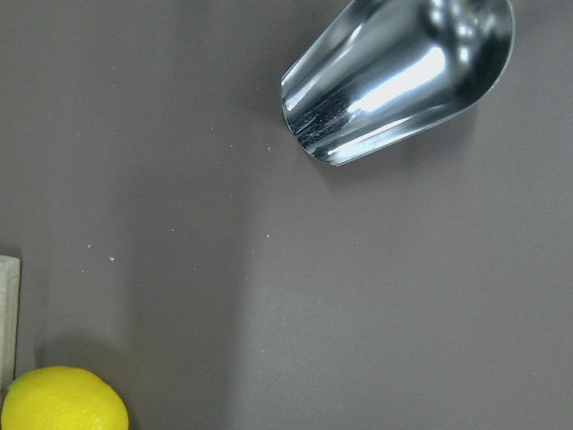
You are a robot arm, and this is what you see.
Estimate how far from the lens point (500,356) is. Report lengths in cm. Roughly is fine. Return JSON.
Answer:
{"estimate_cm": 30}
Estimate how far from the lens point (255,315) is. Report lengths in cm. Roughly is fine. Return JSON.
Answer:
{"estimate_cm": 31}
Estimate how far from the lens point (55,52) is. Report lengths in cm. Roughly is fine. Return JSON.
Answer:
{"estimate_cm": 30}
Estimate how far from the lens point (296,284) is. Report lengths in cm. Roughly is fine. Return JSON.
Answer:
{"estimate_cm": 31}
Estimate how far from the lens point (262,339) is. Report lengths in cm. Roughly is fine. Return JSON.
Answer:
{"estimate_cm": 31}
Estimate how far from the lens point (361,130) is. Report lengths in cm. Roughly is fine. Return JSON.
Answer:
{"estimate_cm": 28}
